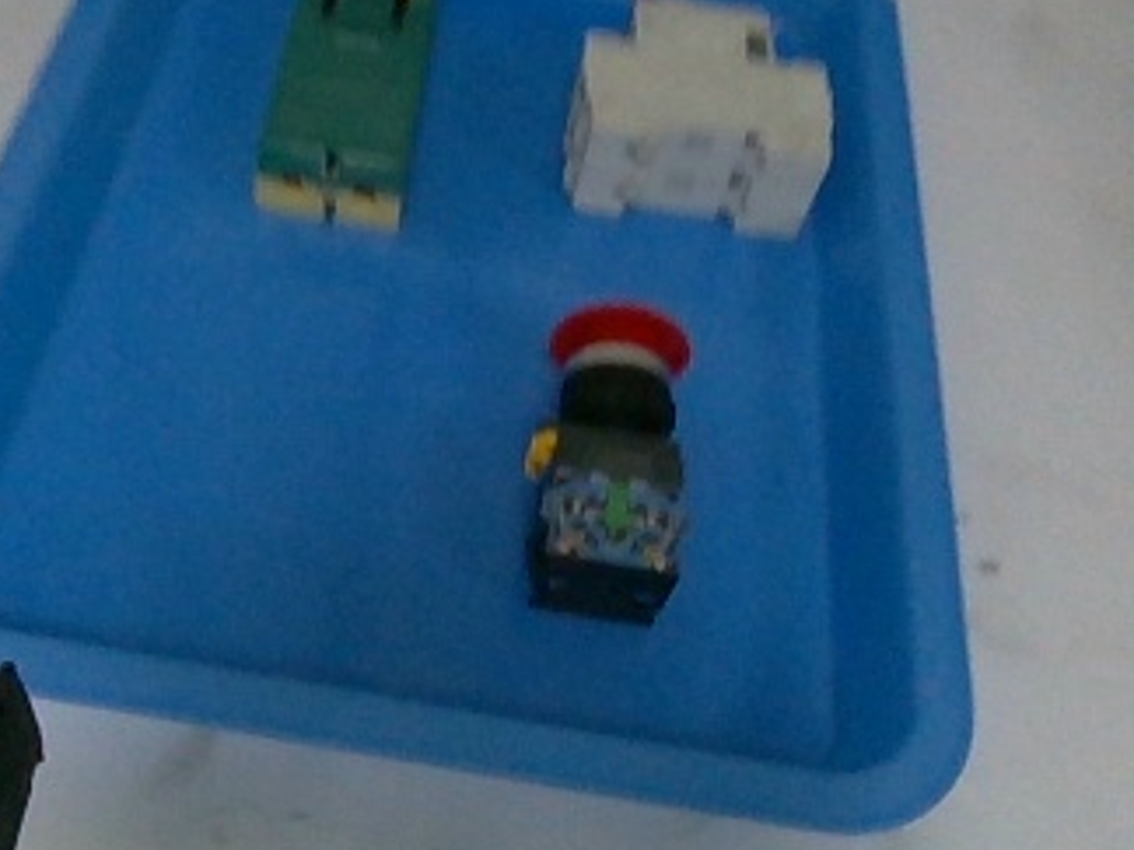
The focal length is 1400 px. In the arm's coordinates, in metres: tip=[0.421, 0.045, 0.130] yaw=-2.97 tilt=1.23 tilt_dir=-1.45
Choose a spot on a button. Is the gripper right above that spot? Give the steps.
Button: at (607, 487)
Spot straight below the gripper: below the picture
Error right in the picture ≈ 0.056 m
Error up in the picture ≈ 0.155 m
Picture right, in the arm's axes = (cos(yaw), sin(yaw)) = (cos(-2.97), sin(-2.97)) = (-0.985, -0.171)
Picture up, in the arm's axes = (-sin(yaw), cos(yaw)) = (0.171, -0.985)
Move = error right · picture right + error up · picture up = 0.056 · (-0.985, -0.171) + 0.155 · (0.171, -0.985) = (-0.029, -0.162) m
New position = tip + move = (0.421, 0.045) + (-0.029, -0.162) = (0.392, -0.117) m
Length of the move = √((-0.029)² + (-0.162)²) = 0.165 m
Lined up (within 0.02 m)? 0.165 ≥ 0.02, so no
